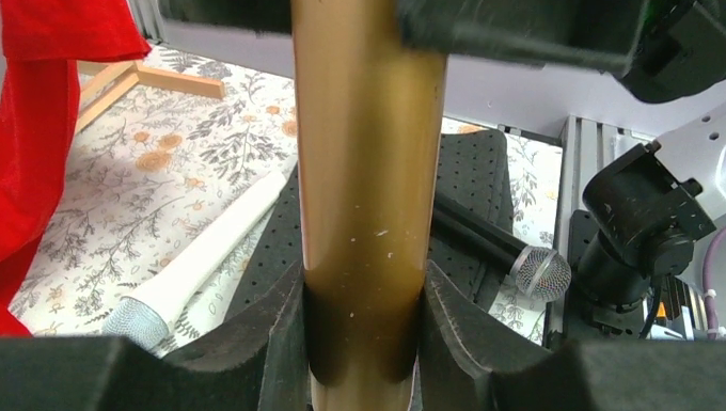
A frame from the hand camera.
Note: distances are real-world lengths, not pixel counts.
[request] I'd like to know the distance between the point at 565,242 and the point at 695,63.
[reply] It comes to 0.306 m.
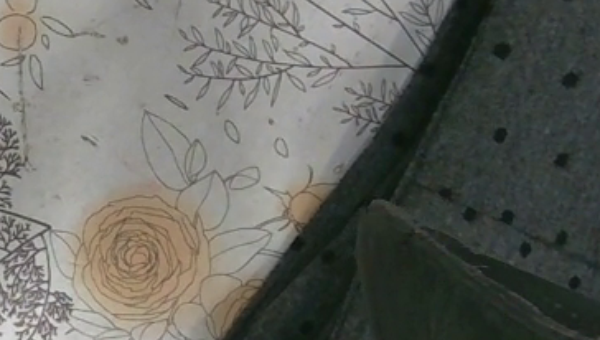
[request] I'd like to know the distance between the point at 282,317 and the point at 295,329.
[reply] It comes to 0.005 m.
